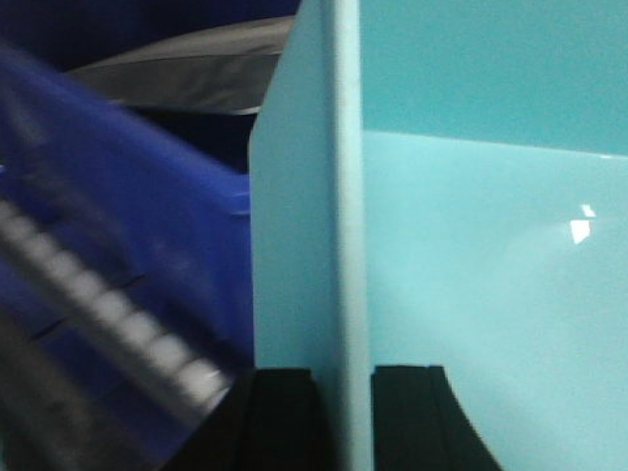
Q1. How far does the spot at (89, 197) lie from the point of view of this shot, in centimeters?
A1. 53.0 cm from the camera.

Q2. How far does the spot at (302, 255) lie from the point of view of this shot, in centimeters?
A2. 12.9 cm from the camera.

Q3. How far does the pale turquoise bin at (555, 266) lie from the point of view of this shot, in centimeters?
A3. 21.9 cm from the camera.

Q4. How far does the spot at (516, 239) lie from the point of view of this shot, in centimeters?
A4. 21.7 cm from the camera.

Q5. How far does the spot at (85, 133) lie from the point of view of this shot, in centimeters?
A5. 46.3 cm from the camera.

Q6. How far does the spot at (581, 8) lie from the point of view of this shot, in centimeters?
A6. 17.2 cm from the camera.

